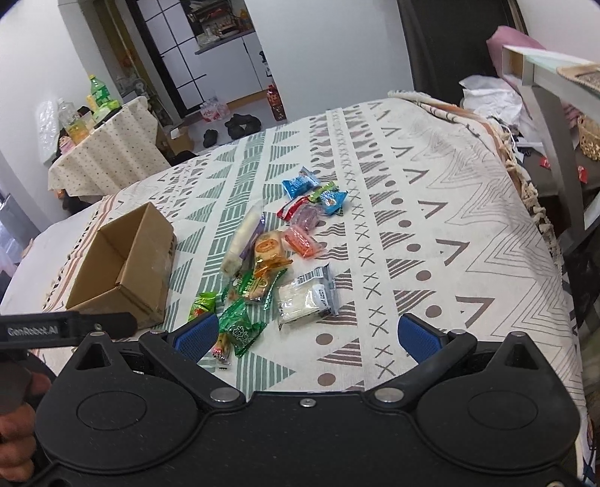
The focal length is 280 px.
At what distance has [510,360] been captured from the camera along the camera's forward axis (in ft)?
0.214

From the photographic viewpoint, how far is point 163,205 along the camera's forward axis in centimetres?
64.7

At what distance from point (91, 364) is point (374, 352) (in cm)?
24.9

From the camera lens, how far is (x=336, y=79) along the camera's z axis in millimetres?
1408

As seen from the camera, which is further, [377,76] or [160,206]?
[377,76]

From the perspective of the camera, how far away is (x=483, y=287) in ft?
0.846

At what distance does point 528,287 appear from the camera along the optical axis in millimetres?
231

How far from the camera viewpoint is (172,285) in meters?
0.412

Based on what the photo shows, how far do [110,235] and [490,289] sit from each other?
62.1 centimetres

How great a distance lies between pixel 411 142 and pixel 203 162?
55.7cm

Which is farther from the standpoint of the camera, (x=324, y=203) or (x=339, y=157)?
(x=339, y=157)

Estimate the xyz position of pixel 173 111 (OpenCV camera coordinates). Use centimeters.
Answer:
(-167.6, -170.6, 292.4)

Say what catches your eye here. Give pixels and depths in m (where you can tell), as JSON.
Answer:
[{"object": "empty brown cardboard box", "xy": [124, 262]}, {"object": "dark green packet", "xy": [240, 326], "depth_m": 0.292}, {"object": "white packet", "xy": [308, 295], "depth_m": 0.306}]

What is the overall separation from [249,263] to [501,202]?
34.7 centimetres

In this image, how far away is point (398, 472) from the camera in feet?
0.112

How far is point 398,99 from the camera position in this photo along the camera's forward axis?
0.626 metres

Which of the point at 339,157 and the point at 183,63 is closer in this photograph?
the point at 339,157

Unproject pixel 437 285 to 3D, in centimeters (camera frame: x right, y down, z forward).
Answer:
(14.2, 4.2, 28.3)
